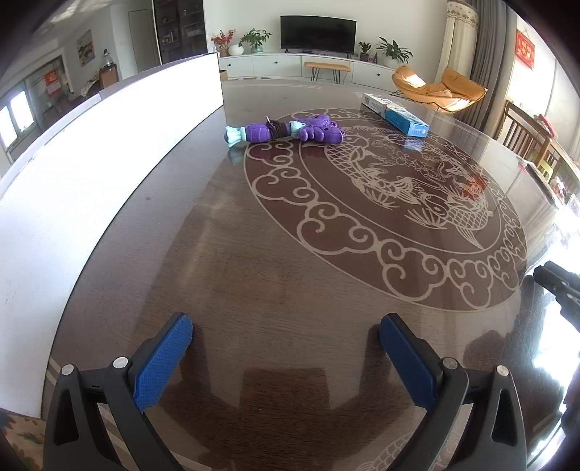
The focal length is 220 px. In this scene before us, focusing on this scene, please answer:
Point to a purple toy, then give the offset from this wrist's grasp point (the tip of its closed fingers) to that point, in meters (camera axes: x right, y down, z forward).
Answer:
(286,131), offset (0.003, -0.163, 0.084)

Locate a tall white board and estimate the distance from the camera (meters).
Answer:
[102,159], 0.138 meters

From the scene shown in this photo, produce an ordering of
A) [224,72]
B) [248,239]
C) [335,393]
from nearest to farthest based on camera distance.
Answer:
[335,393] → [248,239] → [224,72]

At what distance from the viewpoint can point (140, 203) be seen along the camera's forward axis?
7.08 inches

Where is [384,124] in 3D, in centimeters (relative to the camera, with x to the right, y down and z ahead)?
(15.3, -19.5, 27.7)

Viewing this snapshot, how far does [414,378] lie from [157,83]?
32.4 cm

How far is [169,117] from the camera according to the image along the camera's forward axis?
0.214 meters

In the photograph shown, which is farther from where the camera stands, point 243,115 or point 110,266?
point 243,115

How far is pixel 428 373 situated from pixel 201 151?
0.274 metres

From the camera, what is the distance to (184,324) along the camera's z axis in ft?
0.341

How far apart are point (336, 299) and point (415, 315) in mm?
51

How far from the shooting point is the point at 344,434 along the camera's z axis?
0.078 meters

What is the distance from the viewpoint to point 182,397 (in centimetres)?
9.0

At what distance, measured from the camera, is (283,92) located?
0.367m

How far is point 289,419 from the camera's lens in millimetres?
85

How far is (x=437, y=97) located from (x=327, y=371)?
6.215ft

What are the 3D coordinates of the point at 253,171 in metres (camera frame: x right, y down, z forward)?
(-0.028, -0.074, 0.195)

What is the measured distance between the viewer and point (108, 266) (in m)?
0.139

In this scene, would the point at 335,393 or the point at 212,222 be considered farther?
the point at 212,222

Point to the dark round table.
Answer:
(254, 261)
